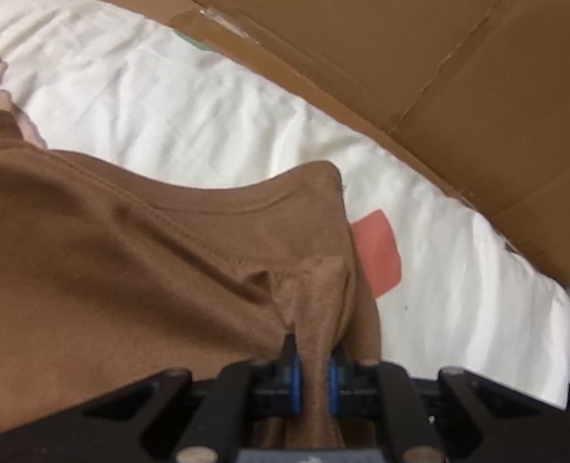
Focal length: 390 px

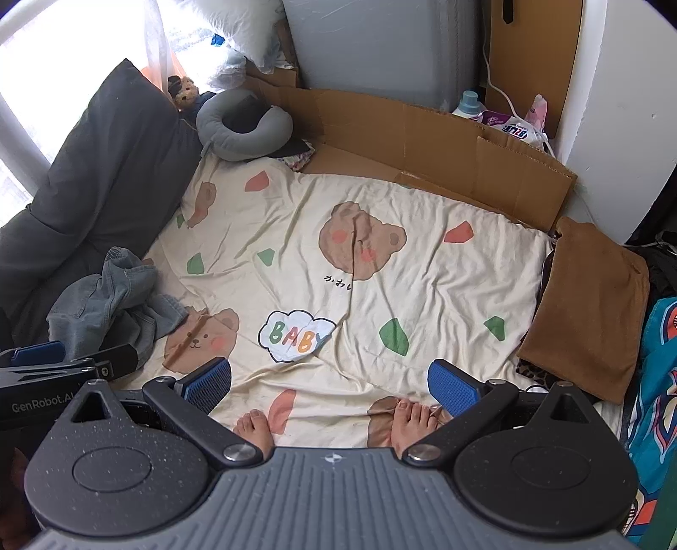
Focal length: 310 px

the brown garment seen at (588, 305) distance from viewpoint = 0.455m.
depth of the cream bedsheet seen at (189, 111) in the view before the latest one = 0.239m.
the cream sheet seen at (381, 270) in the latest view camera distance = 0.695m.
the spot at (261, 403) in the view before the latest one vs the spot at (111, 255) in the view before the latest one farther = The spot at (111, 255) in the view before the latest one.
